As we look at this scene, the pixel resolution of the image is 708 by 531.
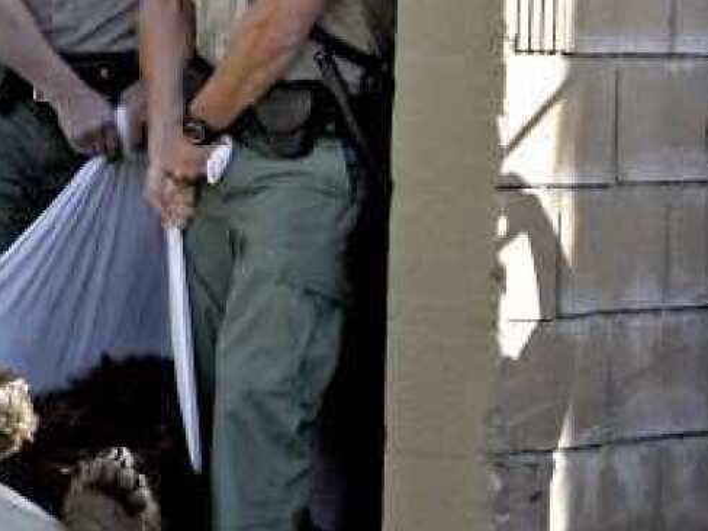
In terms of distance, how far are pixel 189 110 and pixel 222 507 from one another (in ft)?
2.53

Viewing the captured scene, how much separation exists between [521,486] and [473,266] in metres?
0.42

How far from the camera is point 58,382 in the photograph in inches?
259

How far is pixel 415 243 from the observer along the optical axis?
19.1 ft

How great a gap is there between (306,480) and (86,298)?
29.3 inches

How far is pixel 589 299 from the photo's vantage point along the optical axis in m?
5.98

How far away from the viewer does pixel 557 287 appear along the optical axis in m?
5.90

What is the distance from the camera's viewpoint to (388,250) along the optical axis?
6.19m

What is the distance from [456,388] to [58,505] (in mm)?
905

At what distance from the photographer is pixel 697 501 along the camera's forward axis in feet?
20.6

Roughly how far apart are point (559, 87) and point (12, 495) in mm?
1311

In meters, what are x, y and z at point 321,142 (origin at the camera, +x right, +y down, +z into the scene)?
(-0.06, -0.23, 6.12)

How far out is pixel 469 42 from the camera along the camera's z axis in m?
5.78

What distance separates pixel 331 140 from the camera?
6.13 meters

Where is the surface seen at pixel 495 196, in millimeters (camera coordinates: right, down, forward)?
(256, -125, 5786)

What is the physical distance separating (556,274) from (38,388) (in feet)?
4.04

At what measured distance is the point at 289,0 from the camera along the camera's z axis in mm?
6012

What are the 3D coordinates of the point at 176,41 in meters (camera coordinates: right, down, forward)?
(-0.35, -0.45, 6.36)
